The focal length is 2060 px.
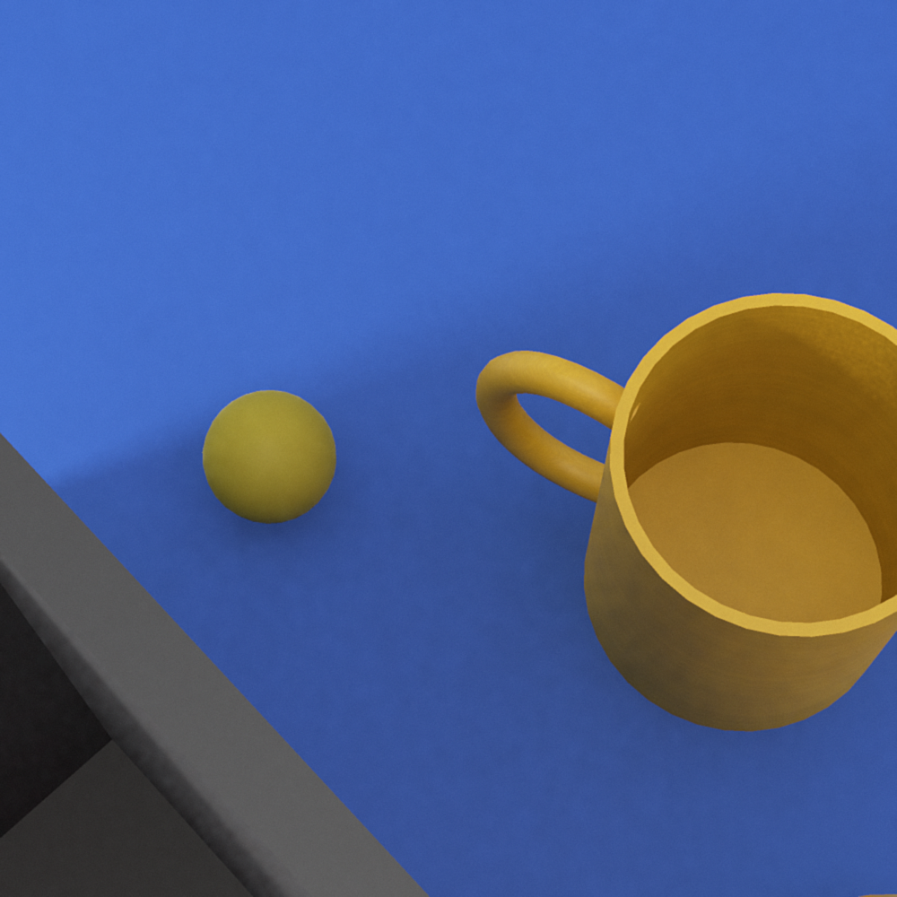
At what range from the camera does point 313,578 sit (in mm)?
539

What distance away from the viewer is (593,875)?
1.680 ft

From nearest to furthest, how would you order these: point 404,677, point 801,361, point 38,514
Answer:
point 38,514 → point 801,361 → point 404,677

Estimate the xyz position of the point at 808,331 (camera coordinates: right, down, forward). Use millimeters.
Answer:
(83, -27, 476)

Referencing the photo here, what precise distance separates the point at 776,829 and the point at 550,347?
5.57 inches

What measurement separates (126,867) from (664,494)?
16.7 centimetres

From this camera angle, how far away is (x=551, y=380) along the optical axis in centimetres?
47.2

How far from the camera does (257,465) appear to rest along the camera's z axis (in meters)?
0.515

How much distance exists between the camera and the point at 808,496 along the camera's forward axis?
1.779 ft

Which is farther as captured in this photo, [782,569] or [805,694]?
[782,569]

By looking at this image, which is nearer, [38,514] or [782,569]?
[38,514]

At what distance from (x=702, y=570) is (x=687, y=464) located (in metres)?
0.029

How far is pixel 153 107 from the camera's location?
58.7 centimetres

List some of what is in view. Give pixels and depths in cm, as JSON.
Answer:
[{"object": "mug", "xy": [732, 503], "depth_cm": 54.2}]

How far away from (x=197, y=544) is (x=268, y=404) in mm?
47

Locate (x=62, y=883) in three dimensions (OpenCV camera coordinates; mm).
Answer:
(-95, 107, 508)

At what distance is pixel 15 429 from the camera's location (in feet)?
1.815

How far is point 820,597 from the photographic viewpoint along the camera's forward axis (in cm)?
53.3
